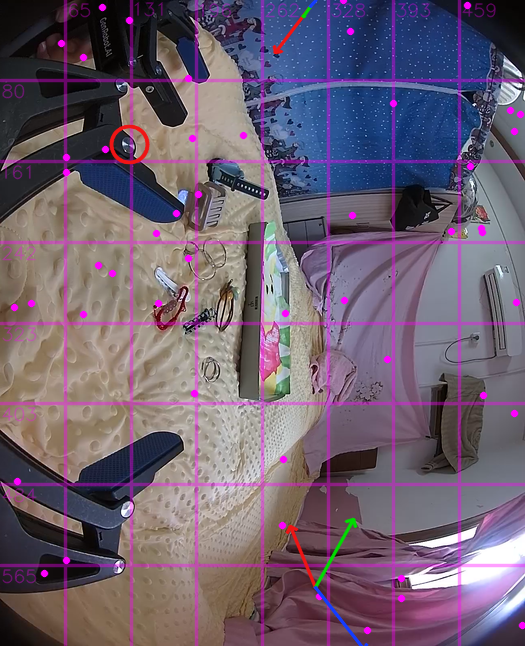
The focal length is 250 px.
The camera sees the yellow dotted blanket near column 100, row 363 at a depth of 17.2 centimeters.
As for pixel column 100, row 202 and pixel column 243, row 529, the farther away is pixel column 243, row 529.
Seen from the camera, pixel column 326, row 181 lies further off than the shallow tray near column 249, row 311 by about 73.4 centimeters.
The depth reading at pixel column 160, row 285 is 23.7 centimeters.
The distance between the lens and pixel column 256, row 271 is 44.4 centimeters.
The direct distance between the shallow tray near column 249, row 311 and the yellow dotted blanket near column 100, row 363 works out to 29.0 centimeters.
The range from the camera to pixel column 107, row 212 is 16.6 centimeters.
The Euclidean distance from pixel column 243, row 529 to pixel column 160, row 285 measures 66.2 centimeters.
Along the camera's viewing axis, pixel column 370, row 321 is 172.3 centimeters out.
